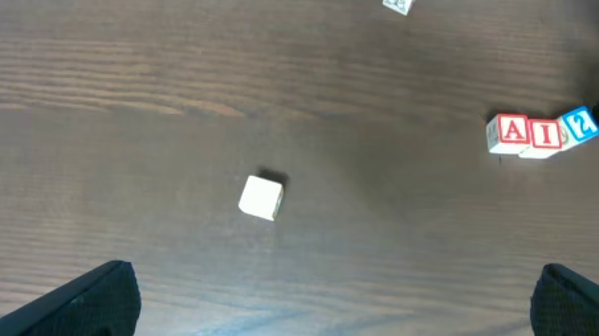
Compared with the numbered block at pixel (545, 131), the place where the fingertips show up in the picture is lower.
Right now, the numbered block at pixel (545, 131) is 372 mm from the gripper tips.
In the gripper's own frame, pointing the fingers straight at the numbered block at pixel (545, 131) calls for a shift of 201 mm right and 106 mm down.
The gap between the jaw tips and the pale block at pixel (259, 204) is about 291 mm.
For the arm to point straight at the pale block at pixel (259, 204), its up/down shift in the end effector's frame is 151 mm down.
